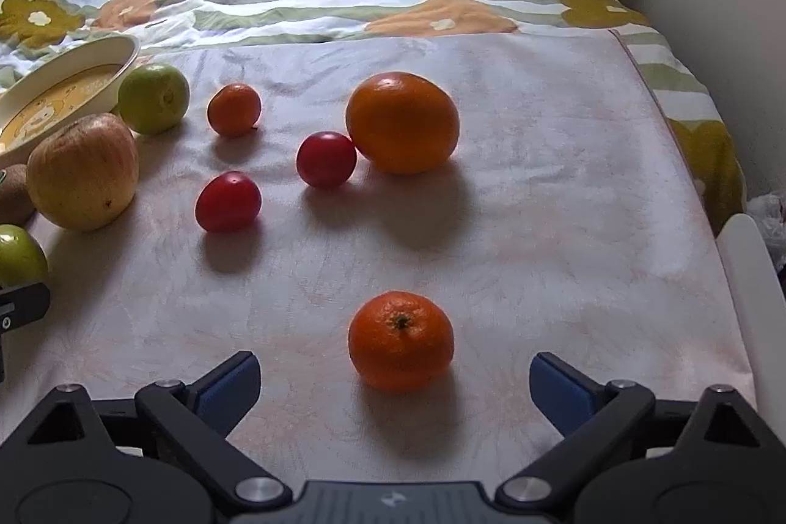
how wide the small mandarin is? 39 millimeters
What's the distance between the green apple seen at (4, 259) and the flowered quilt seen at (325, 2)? 907 millimeters
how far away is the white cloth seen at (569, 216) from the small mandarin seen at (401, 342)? 120 millimeters
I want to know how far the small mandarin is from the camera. 155 millimeters
